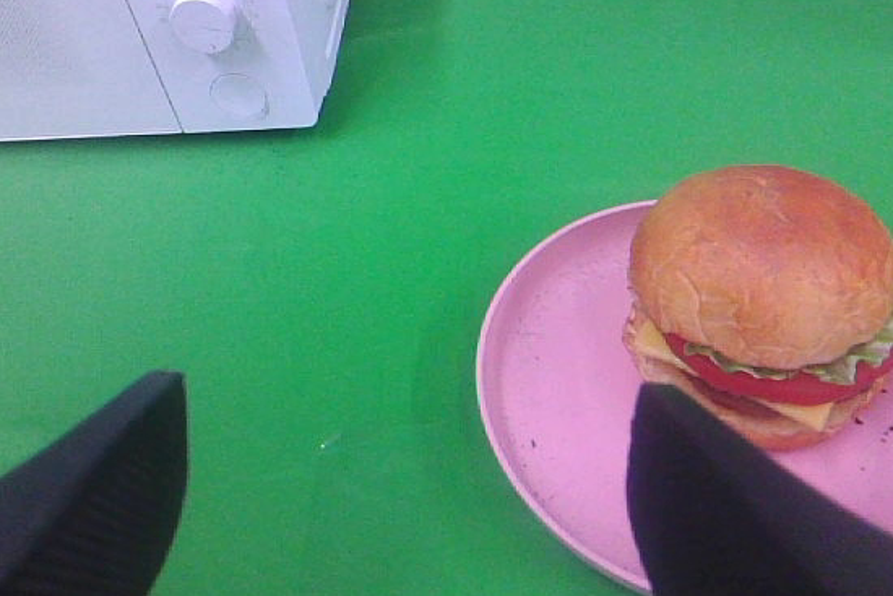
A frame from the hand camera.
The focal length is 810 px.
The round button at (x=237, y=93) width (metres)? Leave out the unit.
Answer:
0.039
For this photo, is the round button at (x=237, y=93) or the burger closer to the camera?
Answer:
burger
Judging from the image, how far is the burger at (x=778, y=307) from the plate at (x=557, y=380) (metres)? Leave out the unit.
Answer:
0.125
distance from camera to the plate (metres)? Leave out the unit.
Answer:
0.392
